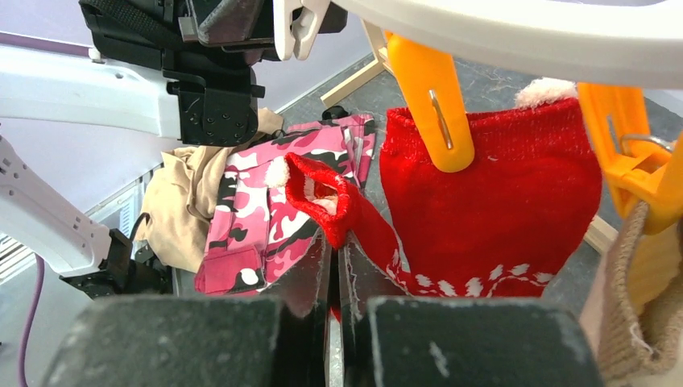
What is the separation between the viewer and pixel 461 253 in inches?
7.27

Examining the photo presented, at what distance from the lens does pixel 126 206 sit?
0.746 m

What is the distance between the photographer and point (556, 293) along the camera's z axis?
1.186 feet

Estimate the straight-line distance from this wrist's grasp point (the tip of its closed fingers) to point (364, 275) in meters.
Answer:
0.058

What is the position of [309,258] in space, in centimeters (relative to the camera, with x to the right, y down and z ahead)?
(-0.9, 1.9, 10.6)

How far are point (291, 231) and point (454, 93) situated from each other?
1.297 feet

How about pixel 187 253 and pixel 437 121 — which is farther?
pixel 187 253

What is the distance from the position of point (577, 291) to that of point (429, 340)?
0.410m

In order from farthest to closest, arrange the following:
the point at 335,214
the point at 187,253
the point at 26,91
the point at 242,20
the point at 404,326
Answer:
the point at 187,253 → the point at 26,91 → the point at 242,20 → the point at 335,214 → the point at 404,326

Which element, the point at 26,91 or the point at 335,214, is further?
the point at 26,91

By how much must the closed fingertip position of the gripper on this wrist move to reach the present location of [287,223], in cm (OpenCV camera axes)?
(-7.3, 2.5, 35.2)

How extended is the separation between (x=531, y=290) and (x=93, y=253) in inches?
19.57

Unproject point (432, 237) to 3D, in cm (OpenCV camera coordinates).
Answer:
(4.8, 2.2, 18.1)

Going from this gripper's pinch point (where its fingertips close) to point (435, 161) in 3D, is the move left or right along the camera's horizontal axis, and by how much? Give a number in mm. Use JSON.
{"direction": "right", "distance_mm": 42}

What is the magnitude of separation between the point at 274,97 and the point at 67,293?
0.559m

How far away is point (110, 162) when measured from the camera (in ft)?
2.426

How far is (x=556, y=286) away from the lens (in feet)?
1.194

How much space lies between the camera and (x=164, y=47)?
0.249 metres

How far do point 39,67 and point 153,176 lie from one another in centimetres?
48.0

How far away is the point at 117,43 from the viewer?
9.63 inches

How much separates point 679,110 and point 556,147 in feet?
1.377

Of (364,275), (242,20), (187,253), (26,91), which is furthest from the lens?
(187,253)

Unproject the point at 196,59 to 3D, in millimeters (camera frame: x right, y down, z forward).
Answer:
(-111, -104, 266)

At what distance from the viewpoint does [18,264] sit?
78.1 centimetres

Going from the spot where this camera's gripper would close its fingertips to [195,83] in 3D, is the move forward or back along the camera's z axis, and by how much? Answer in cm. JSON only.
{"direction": "forward", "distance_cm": 12.4}

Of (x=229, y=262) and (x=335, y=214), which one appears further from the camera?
(x=229, y=262)

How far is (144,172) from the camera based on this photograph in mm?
788
